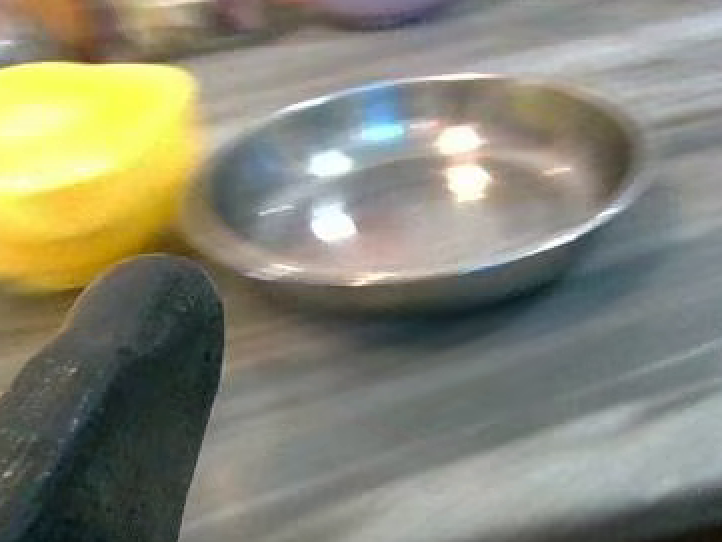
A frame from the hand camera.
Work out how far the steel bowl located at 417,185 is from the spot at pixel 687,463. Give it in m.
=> Roughly 0.158 m in a straight line.
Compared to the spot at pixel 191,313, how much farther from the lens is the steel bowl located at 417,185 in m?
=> The gap is 0.224 m.
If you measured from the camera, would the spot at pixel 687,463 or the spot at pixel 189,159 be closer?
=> The spot at pixel 687,463 is closest.
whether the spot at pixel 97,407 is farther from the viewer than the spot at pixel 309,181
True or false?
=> False.
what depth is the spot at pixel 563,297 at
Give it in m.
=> The camera is 0.252 m from the spot at pixel 563,297.
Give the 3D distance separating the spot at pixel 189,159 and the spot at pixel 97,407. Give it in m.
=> 0.233 m or so.
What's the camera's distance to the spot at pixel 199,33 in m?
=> Estimated at 0.532 m.
